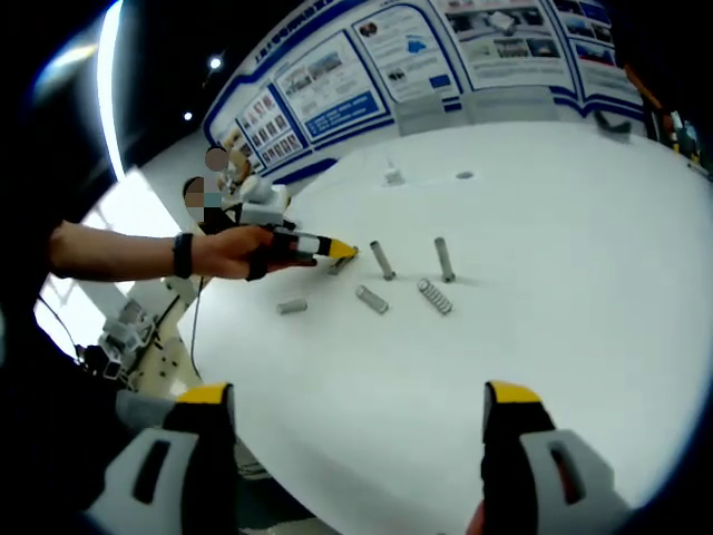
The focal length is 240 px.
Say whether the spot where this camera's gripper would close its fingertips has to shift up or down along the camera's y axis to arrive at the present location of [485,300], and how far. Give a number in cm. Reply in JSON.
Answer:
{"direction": "up", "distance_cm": 3.7}

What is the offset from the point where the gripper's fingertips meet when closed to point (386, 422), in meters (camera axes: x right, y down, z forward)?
(0.018, 0.066, 0.049)

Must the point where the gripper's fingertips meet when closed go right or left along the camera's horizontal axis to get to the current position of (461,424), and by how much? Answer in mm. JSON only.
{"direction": "right", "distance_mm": 77}

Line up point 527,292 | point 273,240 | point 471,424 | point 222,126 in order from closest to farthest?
point 471,424 < point 527,292 < point 273,240 < point 222,126

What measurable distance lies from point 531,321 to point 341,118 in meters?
2.637

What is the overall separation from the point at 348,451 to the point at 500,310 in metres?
0.198

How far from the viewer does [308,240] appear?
32.2 cm

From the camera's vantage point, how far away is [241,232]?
0.274m

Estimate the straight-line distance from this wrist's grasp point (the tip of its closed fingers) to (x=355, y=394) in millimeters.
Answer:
99

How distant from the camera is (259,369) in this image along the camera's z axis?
285 millimetres

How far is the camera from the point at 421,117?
1.536m

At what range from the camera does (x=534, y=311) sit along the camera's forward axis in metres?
0.182

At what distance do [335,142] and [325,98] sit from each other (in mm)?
559

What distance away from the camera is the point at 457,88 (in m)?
1.350

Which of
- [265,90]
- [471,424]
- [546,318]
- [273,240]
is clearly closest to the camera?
[471,424]

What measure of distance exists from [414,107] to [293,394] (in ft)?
6.764

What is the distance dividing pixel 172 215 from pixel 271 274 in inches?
165.37

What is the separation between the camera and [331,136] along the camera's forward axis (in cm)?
236.0

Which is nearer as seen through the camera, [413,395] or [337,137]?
[413,395]

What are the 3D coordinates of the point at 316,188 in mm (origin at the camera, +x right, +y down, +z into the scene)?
(-163, -330, 828)

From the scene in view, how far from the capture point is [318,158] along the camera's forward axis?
8.885 ft

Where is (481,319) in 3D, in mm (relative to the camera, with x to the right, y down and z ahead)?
(120, 42, 207)

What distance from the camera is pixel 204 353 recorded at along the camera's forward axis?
0.372 m

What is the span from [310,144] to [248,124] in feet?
3.935

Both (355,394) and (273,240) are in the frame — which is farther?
(273,240)

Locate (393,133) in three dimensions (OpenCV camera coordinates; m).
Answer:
(0.335, -1.431, 2.008)

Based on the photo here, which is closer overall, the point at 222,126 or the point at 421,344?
the point at 421,344
